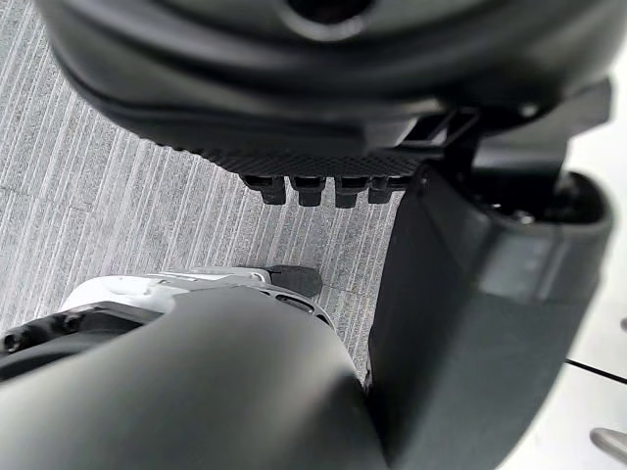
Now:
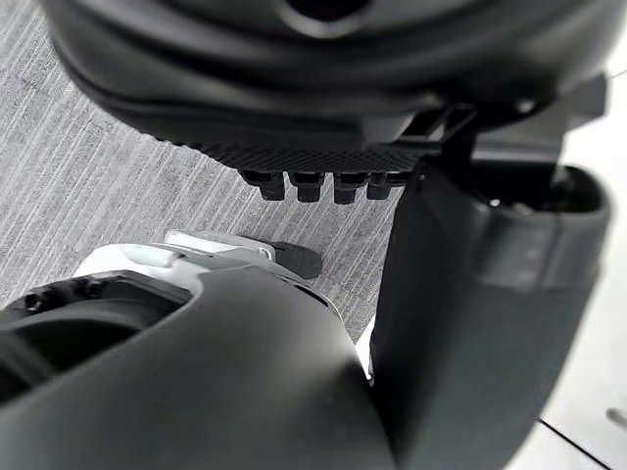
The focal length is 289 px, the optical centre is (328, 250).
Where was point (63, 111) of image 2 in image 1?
[44, 204]
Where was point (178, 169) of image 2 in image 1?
[161, 226]
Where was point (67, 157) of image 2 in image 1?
[58, 245]
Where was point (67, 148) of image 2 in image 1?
[56, 237]
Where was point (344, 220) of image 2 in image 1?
[331, 227]
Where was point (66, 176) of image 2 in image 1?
[61, 263]
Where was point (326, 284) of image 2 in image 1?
[332, 294]
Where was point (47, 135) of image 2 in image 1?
[36, 230]
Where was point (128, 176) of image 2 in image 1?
[117, 246]
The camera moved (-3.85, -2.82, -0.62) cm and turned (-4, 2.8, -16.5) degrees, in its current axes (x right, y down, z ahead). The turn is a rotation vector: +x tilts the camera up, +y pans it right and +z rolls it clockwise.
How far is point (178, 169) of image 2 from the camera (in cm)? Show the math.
In image 1: (161, 226)
Lens distortion: small
Without the rotation = (161, 226) rotated by (4, -2.8, 16.5) degrees = (157, 154)
Parallax in x = 157 - 178 = -21 px
Pixels from centre = 157 - 328 = -171 px
Depth = (focal length * move right - pixels from centre * move ahead) / parallax = (289 * (-3.85) - (-171) * (-0.62)) / (-21) = (-1112.65 - 106.02) / (-21) = -1218.67 / (-21) = 58.0 cm
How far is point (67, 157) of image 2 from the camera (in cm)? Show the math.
In image 1: (58, 245)
Lens distortion: small
Without the rotation = (58, 245) rotated by (4, -2.8, 16.5) degrees = (43, 141)
Parallax in x = 43 - 67 = -24 px
Pixels from centre = 43 - 328 = -285 px
Depth = (focal length * move right - pixels from centre * move ahead) / parallax = (289 * (-3.85) - (-285) * (-0.62)) / (-24) = (-1112.65 - 176.7) / (-24) = -1289.35 / (-24) = 53.7 cm
